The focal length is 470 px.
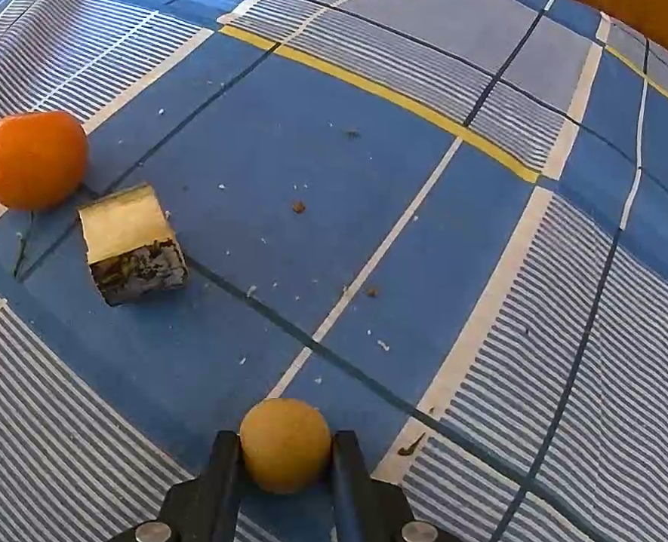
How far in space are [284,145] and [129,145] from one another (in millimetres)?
63

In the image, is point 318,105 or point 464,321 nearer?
point 464,321

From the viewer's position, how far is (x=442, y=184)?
0.168m

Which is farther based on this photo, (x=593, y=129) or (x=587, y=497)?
(x=593, y=129)

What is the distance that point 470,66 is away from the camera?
0.205 meters

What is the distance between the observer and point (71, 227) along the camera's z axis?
0.487 feet

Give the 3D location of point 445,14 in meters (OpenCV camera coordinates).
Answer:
(0.066, -0.145, 0.229)

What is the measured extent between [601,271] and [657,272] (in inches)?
1.26

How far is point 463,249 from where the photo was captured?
0.156 meters

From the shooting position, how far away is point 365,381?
0.131 metres

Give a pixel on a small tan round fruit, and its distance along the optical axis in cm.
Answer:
[284, 445], 10.4 cm

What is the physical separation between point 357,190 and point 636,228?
0.400 feet

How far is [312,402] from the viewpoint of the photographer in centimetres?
12.7

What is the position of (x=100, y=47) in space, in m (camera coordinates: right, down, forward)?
(-0.118, -0.122, 0.203)

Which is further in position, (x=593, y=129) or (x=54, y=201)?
(x=593, y=129)

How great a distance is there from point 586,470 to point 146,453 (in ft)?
0.440

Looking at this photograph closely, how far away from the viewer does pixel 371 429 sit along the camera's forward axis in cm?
12.4

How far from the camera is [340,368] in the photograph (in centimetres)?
13.2
